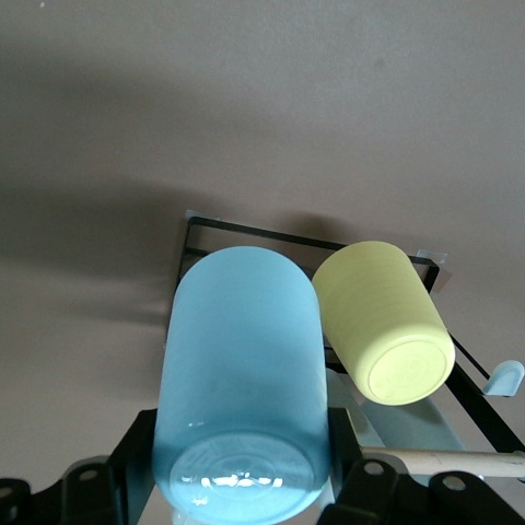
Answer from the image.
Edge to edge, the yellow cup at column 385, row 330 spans 6 cm.
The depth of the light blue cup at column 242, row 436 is 12 cm.
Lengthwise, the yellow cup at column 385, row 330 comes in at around 10 cm.
